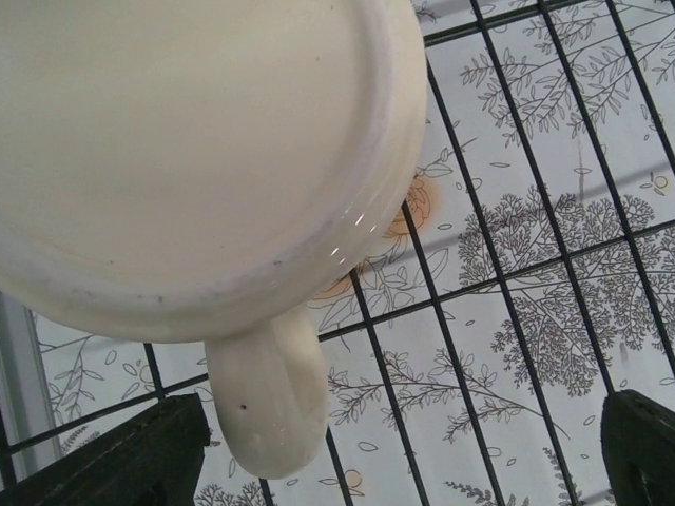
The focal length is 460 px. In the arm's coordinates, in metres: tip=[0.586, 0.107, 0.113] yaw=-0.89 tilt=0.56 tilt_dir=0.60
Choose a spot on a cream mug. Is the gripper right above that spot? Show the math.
Cream mug: at (184, 136)
Where the gripper would land: (391, 361)
Error right in the picture ≈ -0.041 m
Error up in the picture ≈ 0.055 m
Picture right, in the arm's axes = (cos(yaw), sin(yaw)) = (cos(-0.89), sin(-0.89)) = (0.629, -0.777)
Picture up, in the arm's axes = (-sin(yaw), cos(yaw)) = (0.777, 0.629)
Move = error right × picture right + error up × picture up = -0.041 × (0.629, -0.777) + 0.055 × (0.777, 0.629) = (0.017, 0.066) m
Goal = tip + move = (0.586, 0.107) + (0.017, 0.066) = (0.603, 0.173) m
Length of the move = √(0.017² + 0.066²) = 0.068 m
Lined up (within 0.02 m)? 0.068 ≥ 0.02, so no
